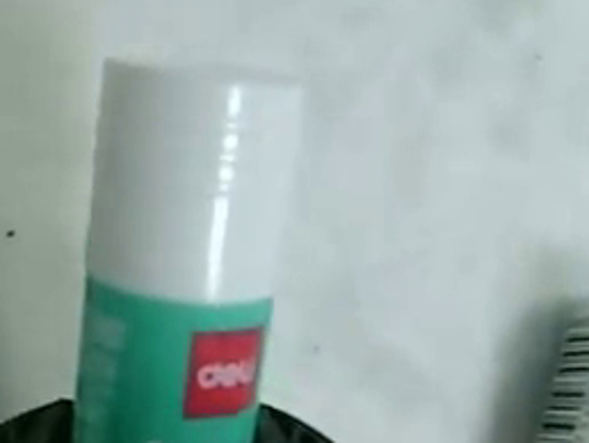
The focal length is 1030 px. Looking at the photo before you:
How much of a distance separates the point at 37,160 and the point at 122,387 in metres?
0.05

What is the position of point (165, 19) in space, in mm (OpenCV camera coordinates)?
(-19, -30, 155)

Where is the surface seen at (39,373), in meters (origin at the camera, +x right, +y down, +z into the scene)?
(-0.035, 0.021, 0.139)

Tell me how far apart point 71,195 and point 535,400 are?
79mm

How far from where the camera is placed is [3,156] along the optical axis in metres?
0.14

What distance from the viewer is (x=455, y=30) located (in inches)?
6.75

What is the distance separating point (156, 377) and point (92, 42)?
0.200 ft

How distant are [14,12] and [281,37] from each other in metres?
0.04

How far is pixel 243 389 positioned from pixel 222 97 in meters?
0.03

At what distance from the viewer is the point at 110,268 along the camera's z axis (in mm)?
111

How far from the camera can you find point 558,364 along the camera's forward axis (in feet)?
0.55

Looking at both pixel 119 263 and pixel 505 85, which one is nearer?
pixel 119 263

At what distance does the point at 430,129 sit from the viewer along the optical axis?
0.17 m

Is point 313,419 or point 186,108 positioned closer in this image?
point 186,108

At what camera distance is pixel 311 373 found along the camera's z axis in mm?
152

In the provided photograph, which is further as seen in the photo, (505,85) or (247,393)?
(505,85)

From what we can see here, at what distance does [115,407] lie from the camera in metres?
0.11

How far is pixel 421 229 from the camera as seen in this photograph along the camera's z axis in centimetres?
16.3

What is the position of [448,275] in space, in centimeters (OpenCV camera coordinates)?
(2.4, 0.8, 16.3)

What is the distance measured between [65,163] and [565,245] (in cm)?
8.2

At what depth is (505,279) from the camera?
166 mm
